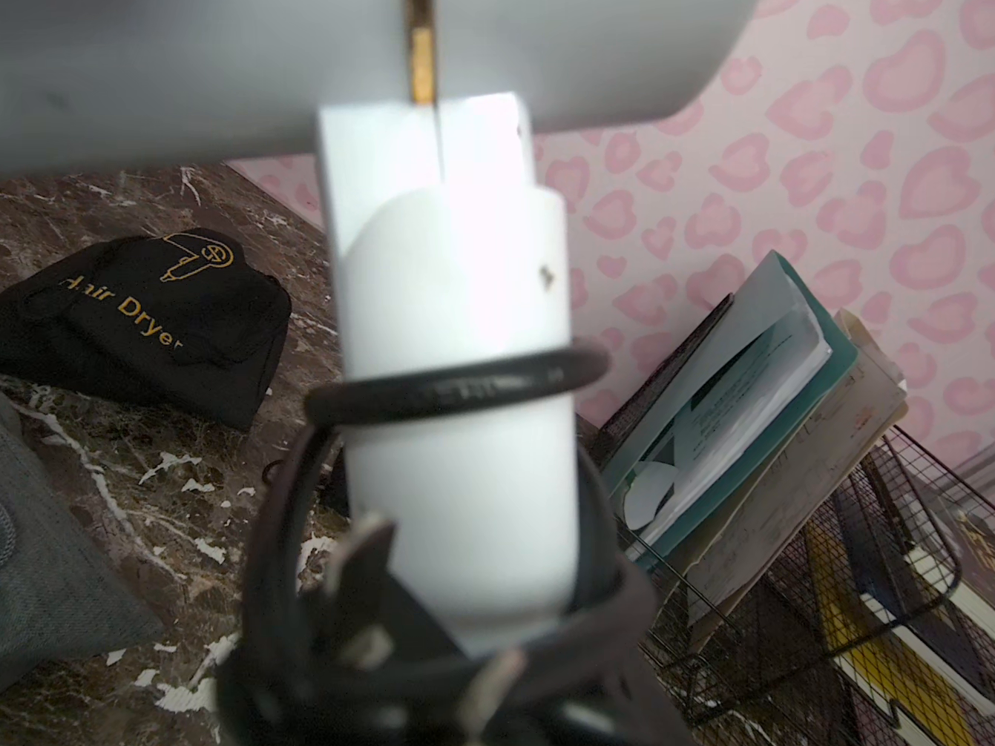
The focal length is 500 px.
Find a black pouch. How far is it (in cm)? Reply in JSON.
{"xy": [149, 319], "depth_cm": 36.4}
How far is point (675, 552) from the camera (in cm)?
46.8
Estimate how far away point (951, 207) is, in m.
0.55
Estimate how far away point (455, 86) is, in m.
0.06
